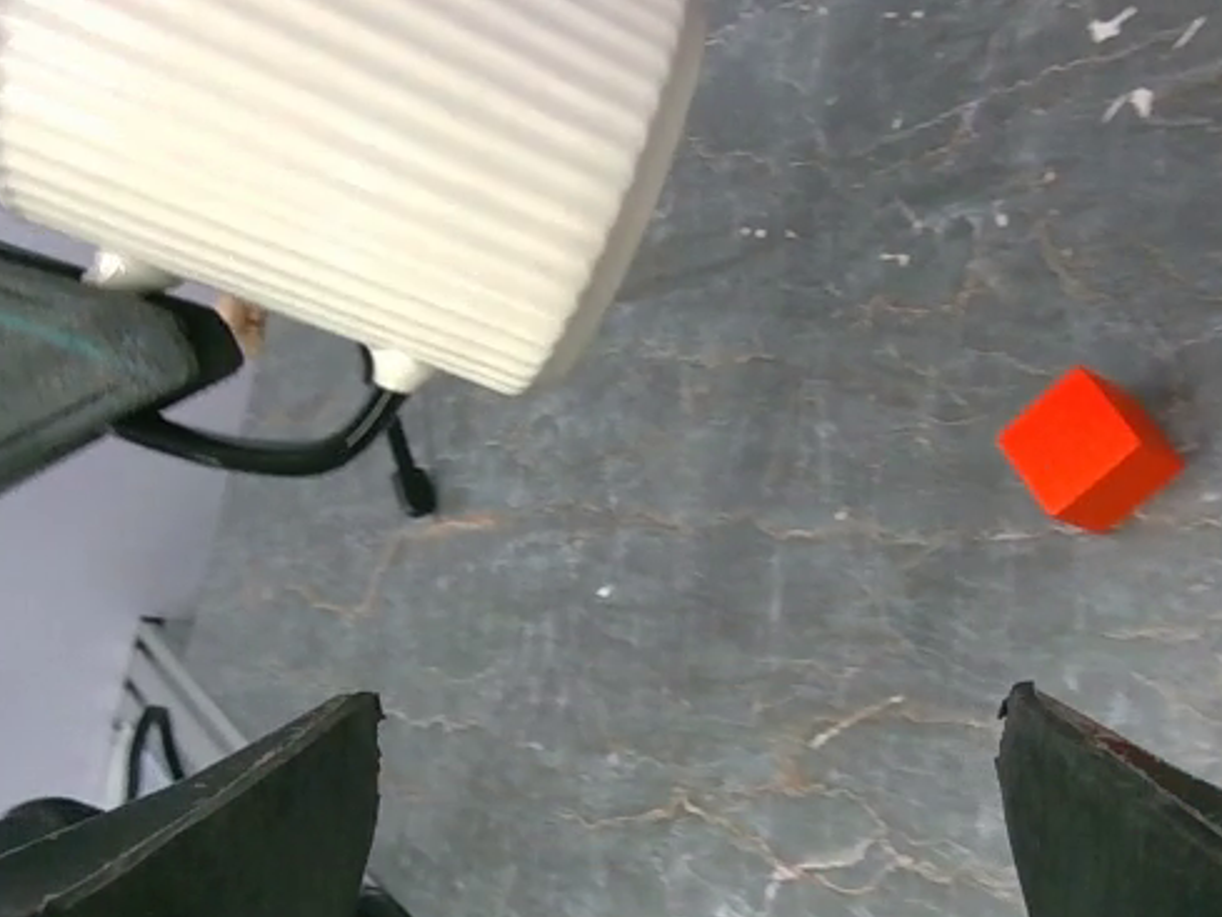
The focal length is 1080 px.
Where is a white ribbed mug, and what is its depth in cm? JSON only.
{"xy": [376, 158], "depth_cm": 15.5}
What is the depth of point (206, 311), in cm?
19.4
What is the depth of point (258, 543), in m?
0.605
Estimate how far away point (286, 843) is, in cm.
11.4
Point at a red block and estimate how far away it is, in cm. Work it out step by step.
Position in the image: (1083, 446)
Edges: (1038, 400), (1137, 506)
Span in the image = √((1137 − 1038)² + (506 − 400)²) = 145 px
Physical span ≈ 3.3 cm
Depth = focal length × physical span ÷ span in the image = 1080 × 3.3 ÷ 145 = 24.6 cm
